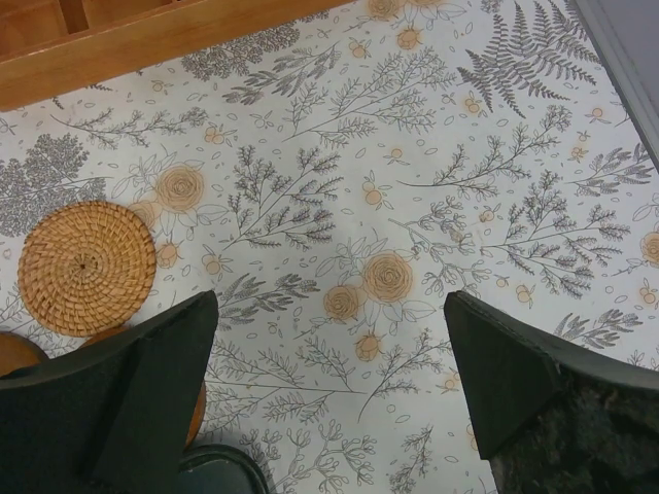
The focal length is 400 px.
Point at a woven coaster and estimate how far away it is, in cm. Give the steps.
Pixel: (88, 257)
Endpoints: (20, 290), (153, 246)
Apparent size = sqrt((153 - 20)^2 + (290 - 246)^2) = 140 px
True size ≈ 10.8 cm
Distance = focal length * true size / apparent size = 400 * 10.8 / 140 = 30.9 cm
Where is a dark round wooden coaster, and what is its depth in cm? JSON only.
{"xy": [19, 354], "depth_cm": 29.4}
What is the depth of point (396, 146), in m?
0.334
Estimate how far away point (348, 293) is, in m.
0.314
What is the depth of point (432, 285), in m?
0.316
